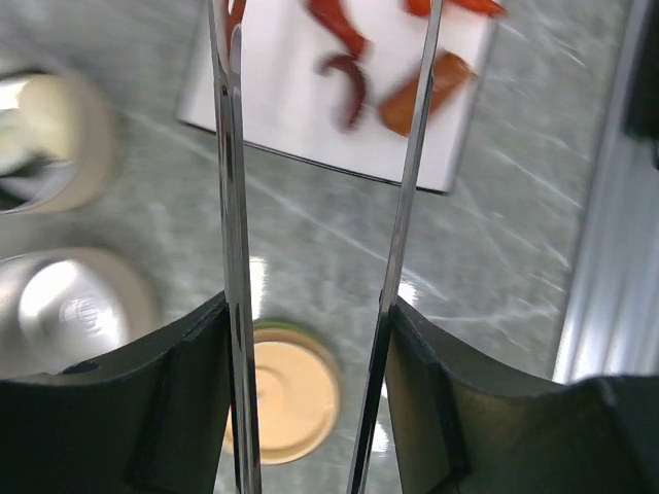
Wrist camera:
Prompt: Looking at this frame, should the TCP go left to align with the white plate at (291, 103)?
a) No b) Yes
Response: b

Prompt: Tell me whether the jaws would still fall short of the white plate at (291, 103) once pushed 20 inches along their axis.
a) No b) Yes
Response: a

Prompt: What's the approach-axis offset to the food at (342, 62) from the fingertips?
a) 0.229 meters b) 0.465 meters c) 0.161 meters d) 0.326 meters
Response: a

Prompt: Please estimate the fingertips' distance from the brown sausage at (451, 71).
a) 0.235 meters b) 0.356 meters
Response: a

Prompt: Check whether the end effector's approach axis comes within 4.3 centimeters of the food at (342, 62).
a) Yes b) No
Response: a

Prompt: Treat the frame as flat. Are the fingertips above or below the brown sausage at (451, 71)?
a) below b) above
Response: a

